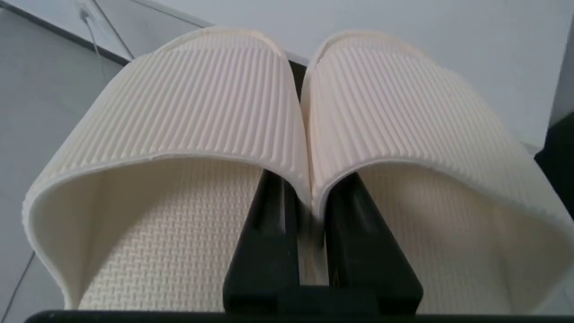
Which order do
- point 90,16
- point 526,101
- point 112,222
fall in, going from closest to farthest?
point 112,222, point 526,101, point 90,16

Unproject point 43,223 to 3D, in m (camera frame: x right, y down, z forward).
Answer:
(-0.090, 0.024, 0.109)

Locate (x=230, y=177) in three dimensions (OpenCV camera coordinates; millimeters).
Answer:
(-24, 7, 130)

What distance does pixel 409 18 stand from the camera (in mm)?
334

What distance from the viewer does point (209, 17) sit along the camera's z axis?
348 mm

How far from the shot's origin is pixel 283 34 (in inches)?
13.06

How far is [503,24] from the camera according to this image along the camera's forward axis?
0.33m

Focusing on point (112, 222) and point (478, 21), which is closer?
point (112, 222)

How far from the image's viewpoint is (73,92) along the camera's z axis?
140.0 cm

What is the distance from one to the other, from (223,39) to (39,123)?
1.60 m

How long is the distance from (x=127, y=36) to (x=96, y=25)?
0.20 meters

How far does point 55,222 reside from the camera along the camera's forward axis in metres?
0.12

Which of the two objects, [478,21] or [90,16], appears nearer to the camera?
[478,21]

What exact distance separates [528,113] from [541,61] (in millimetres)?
73

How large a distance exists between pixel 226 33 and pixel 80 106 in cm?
150.7

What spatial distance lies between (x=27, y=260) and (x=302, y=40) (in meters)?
1.37

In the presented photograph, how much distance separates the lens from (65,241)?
11.9cm

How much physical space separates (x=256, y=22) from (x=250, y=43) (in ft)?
0.63

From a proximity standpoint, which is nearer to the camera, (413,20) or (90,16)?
(413,20)

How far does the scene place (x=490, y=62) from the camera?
303 millimetres

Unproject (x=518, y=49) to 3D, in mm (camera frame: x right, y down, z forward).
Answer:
(247, -117, 309)

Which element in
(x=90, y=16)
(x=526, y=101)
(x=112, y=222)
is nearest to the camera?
(x=112, y=222)

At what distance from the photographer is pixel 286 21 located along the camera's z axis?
339 mm
